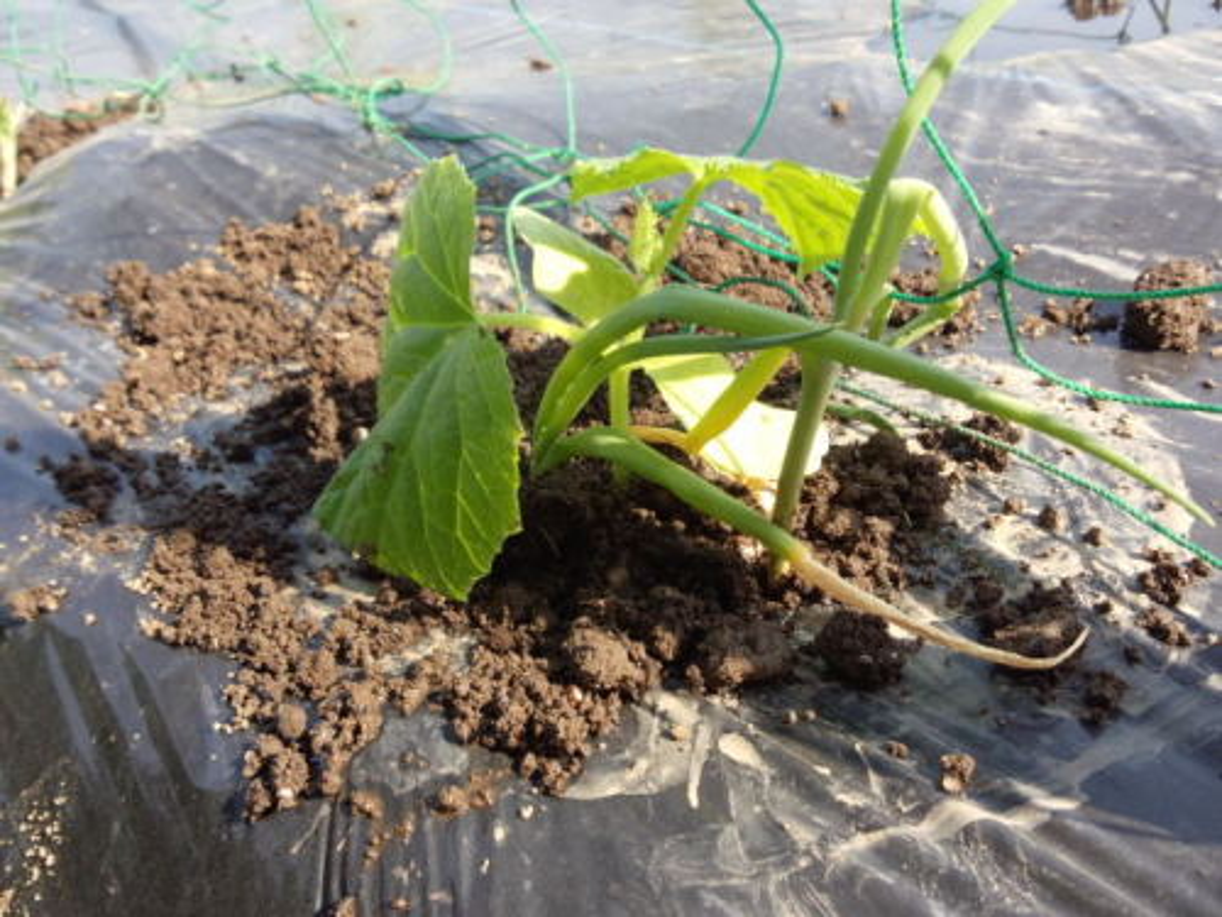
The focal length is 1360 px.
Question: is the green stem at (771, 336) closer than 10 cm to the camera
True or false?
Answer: False

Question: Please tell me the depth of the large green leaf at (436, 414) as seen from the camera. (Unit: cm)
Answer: 25.9

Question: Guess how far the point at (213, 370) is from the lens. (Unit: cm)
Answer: 36.5

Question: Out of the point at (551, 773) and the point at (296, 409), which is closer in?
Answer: point at (551, 773)

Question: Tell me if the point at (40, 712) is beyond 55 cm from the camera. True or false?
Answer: False

